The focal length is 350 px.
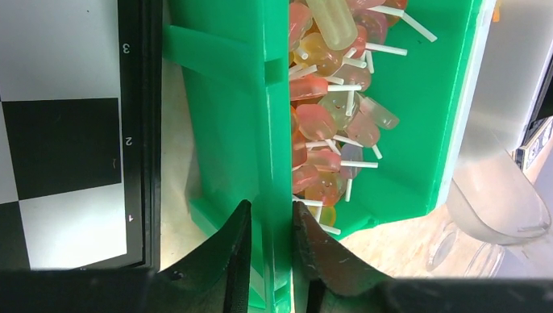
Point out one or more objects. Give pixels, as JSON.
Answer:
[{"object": "green bin", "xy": [231, 92]}]

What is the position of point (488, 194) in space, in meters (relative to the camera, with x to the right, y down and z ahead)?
(0.150, 0.027, 0.245)

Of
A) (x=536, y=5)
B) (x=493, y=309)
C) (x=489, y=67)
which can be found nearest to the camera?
(x=493, y=309)

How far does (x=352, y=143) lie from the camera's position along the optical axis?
0.674ft

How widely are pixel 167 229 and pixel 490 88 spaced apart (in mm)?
252

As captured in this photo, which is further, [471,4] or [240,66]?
[471,4]

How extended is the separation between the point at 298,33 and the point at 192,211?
0.352 feet

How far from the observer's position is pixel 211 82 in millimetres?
132

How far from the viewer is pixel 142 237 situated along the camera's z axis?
159 mm

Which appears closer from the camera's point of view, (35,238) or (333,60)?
(35,238)

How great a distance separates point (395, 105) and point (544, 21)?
129 mm

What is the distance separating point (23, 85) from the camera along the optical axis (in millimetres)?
110

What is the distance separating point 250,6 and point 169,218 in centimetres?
13.0

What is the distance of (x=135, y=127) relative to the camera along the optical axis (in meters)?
0.137

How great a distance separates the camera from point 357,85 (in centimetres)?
17.8

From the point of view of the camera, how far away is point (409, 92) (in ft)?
0.610

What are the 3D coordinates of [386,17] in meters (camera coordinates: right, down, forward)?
(0.053, -0.067, 0.169)

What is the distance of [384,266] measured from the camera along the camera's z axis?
393 mm
